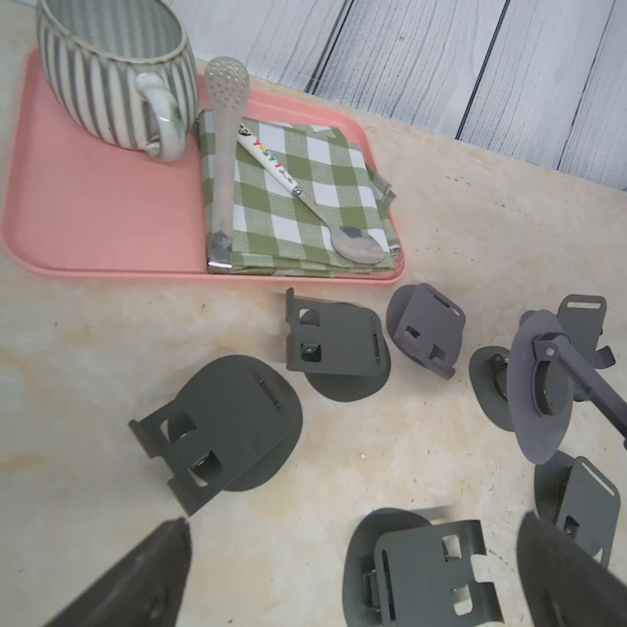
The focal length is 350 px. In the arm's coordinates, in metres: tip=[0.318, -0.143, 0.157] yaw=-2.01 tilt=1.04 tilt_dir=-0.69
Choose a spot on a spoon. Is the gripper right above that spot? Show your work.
Spoon: pixel (356, 244)
Spot straight below the gripper: (250, 540)
Gap right in the picture ~ 0.060 m
Gap up in the picture ~ 0.218 m
Picture right, in the arm's axes = (cos(yaw), sin(yaw)) = (cos(-2.01), sin(-2.01)) = (-0.425, -0.905)
Picture up, in the arm's axes = (-sin(yaw), cos(yaw)) = (0.905, -0.425)
Move = gap right * picture right + gap up * picture up = 0.060 * (-0.425, -0.905) + 0.218 * (0.905, -0.425) = (0.172, -0.147) m
Target = tip + move = (0.318, -0.143) + (0.172, -0.147) = (0.490, -0.290) m
Distance to move = sqrt(0.172**2 + (-0.147)**2) = 0.226 m
Lined up (within 0.02 m)? 0.226 >= 0.02, so no
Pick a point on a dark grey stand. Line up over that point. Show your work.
Dark grey stand: pixel (404, 576)
Spot straight below the gripper: (250, 540)
Gap right in the picture ~ 0.093 m
Gap up in the picture ~ -0.017 m
Picture right, in the arm's axes = (cos(yaw), sin(yaw)) = (cos(-2.01), sin(-2.01)) = (-0.425, -0.905)
Picture up, in the arm's axes = (-sin(yaw), cos(yaw)) = (0.905, -0.425)
Move = gap right * picture right + gap up * picture up = 0.093 * (-0.425, -0.905) + (-0.017) * (0.905, -0.425) = (-0.055, -0.077) m
Target = tip + move = (0.318, -0.143) + (-0.055, -0.077) = (0.263, -0.220) m
Distance to move = sqrt((-0.055)**2 + (-0.077)**2) = 0.095 m
Lined up before the move (within 0.02 m)? 0.095 >= 0.02, so no
